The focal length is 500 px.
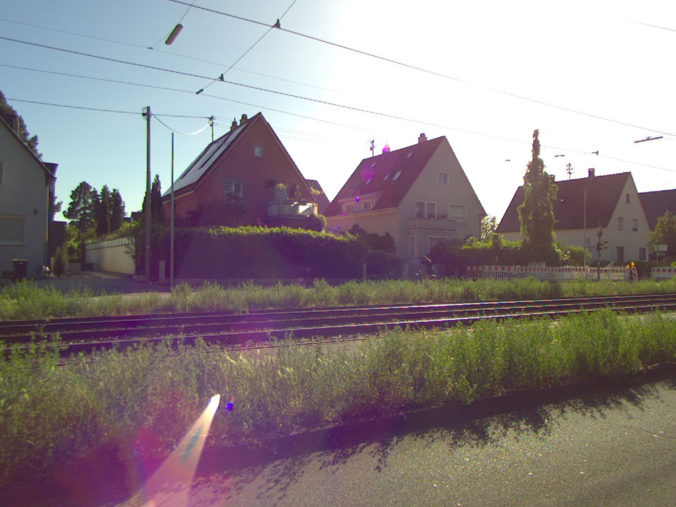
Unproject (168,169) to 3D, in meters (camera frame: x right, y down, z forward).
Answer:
(-7.99, -3.79, 23.20)

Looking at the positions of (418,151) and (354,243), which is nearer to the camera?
(354,243)

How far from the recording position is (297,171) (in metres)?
33.7

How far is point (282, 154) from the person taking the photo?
109 feet

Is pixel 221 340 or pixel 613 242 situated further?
pixel 613 242

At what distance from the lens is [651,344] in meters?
7.10

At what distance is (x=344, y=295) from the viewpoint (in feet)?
51.8

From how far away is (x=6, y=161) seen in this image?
24699mm

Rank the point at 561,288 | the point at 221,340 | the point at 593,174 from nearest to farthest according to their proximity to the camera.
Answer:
the point at 221,340 < the point at 561,288 < the point at 593,174

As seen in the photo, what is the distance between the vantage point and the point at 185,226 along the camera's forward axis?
29512 millimetres

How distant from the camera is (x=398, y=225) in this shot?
38.7 meters

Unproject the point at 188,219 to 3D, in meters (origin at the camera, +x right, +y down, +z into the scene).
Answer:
(-8.57, -1.85, 28.38)

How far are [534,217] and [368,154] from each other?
1691cm

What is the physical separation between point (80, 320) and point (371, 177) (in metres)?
35.9

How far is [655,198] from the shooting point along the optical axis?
238ft

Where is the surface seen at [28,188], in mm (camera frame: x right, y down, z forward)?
(-16020, -3242, 25218)

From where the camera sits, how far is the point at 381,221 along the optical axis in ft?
132

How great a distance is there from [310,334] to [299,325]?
5.10ft

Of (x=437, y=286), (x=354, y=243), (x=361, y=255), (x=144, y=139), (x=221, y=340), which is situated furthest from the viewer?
(x=361, y=255)

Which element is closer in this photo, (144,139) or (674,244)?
(144,139)

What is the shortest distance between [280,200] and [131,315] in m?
19.8

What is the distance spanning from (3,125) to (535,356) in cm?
2764

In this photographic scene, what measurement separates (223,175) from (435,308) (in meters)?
21.0
